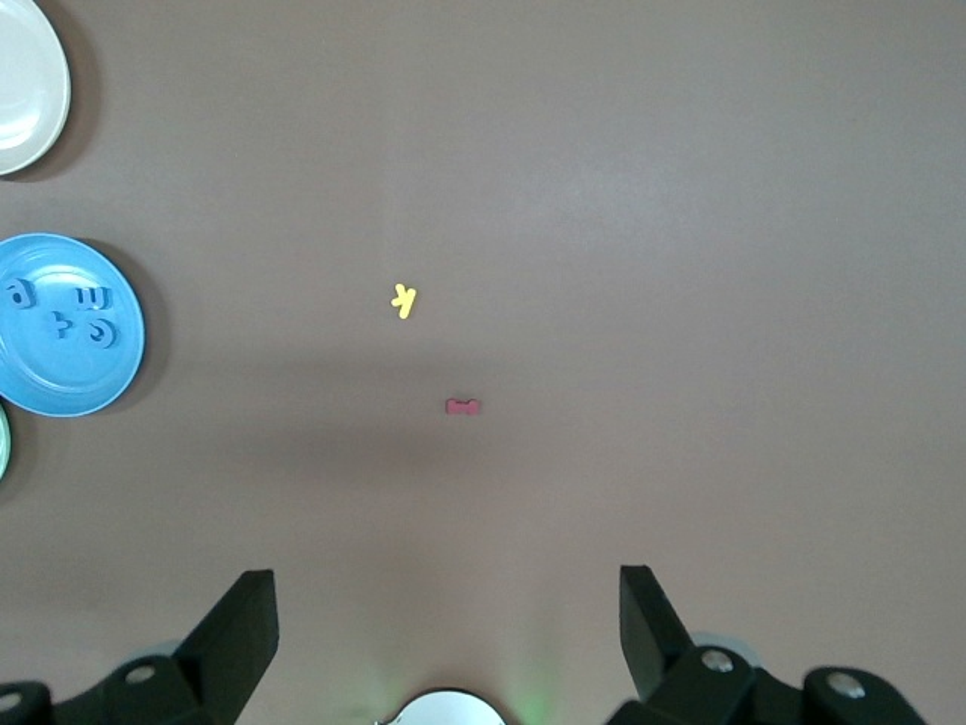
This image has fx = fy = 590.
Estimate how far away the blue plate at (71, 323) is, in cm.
64.0
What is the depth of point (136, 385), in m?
0.656
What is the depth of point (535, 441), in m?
0.654
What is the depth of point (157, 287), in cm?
63.5
